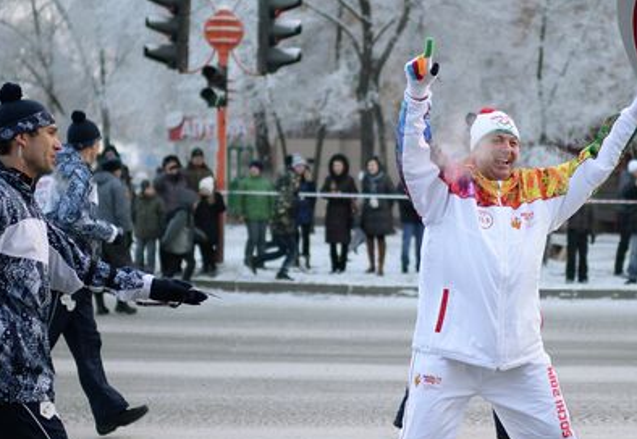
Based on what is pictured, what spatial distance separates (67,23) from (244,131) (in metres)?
9.26

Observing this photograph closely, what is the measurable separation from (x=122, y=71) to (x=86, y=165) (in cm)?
2905

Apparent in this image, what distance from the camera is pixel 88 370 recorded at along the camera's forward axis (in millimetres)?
8142

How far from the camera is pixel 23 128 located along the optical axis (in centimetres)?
470

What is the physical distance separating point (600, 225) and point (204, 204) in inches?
580

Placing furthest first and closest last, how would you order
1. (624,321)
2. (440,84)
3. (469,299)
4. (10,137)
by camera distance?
(440,84)
(624,321)
(469,299)
(10,137)

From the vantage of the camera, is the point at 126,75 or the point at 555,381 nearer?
the point at 555,381

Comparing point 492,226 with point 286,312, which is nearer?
point 492,226

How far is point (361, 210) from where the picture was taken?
22043mm

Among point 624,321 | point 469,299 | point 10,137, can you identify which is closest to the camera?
point 10,137

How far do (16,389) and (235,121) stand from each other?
1163 inches

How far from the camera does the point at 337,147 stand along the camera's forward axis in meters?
48.6

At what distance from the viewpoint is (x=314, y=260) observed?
25.1 metres

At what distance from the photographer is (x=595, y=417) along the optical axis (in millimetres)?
8777

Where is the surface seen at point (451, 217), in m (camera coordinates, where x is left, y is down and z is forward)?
(-0.53, -0.01, 5.64)

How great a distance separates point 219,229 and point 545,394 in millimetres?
16240

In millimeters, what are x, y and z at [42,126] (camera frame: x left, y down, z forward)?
(906, -306, 4750)

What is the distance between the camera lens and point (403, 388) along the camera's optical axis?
10.1 m

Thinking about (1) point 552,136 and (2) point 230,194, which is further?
(1) point 552,136

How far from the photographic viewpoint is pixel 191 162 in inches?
899

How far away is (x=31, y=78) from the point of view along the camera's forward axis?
4419 cm

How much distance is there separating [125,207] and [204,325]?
154 cm

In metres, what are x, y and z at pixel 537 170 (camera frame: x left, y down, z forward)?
(-0.91, -0.21, 5.93)
